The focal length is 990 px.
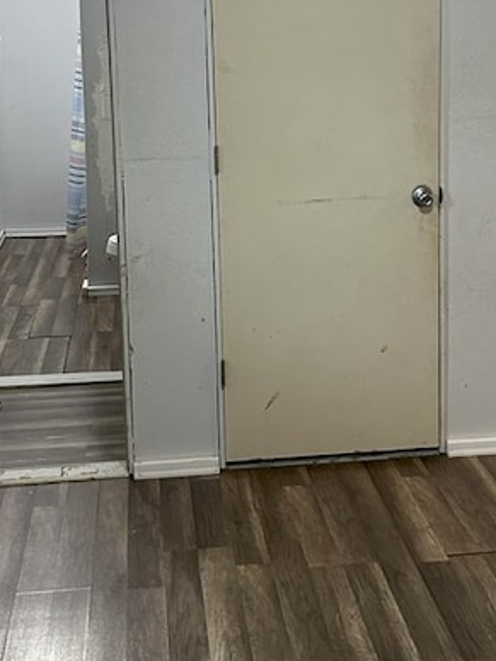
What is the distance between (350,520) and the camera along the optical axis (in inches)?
121

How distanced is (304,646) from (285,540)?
1.59 ft

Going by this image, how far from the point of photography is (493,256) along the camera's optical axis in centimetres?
327

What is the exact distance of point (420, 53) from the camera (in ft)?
9.98

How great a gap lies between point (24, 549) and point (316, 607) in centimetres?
87

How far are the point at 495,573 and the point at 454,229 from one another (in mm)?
1080

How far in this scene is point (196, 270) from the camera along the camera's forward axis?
3.21 meters

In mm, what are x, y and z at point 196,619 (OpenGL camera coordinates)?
(-125, -708, -2621)

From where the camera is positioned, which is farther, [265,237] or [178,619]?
[265,237]

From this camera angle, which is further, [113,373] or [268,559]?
[113,373]

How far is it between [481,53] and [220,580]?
1764 mm

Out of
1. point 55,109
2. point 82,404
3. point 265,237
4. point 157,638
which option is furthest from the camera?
point 55,109

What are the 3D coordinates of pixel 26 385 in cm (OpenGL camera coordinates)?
(-90, -21, -416)

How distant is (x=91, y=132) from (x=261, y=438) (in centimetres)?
254

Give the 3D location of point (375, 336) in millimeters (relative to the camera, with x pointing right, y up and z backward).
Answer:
(424, -15, -3317)

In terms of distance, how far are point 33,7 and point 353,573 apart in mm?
4719

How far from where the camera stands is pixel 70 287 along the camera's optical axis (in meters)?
5.49

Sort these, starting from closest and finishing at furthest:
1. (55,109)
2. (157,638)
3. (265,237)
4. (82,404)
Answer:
1. (157,638)
2. (265,237)
3. (82,404)
4. (55,109)

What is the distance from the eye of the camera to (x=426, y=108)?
3.10m

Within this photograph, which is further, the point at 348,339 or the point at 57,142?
the point at 57,142

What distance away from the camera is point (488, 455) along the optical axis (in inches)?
135

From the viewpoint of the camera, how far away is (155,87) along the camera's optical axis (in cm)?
302

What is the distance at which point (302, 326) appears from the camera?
3.29 m
